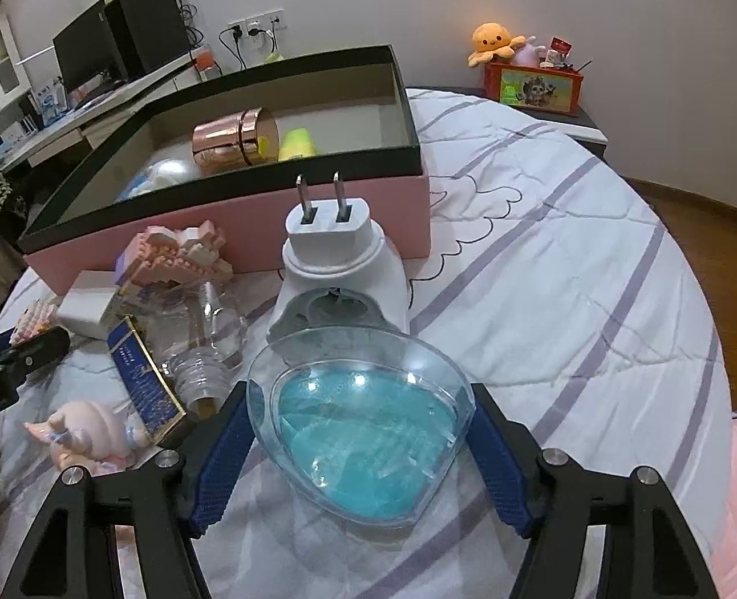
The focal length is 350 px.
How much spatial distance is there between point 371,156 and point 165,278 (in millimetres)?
102

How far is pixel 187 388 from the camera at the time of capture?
0.12 meters

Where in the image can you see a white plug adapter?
[340, 262]

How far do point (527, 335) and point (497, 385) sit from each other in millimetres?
27

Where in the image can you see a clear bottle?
[206,342]

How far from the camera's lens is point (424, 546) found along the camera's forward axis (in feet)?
0.30

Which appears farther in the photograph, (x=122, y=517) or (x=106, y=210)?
(x=106, y=210)

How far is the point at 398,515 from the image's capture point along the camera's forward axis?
89 millimetres

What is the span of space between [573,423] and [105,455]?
0.18 m

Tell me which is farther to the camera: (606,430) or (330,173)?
(330,173)

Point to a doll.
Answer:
(86, 430)

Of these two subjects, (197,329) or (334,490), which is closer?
(334,490)

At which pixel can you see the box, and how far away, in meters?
(397, 214), 0.150 meters

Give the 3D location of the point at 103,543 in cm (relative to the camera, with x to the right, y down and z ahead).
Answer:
(-6.1, 5.7, 4.9)

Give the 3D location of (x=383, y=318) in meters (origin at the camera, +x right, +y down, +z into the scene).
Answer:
(0.005, 0.007, 0.120)

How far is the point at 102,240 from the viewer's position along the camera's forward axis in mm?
155

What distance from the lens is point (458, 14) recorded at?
35.62 inches

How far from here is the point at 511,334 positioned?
135 millimetres

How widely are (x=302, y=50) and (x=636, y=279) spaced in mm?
1404

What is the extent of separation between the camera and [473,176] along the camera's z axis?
0.20m

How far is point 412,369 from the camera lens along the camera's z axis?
0.12 meters
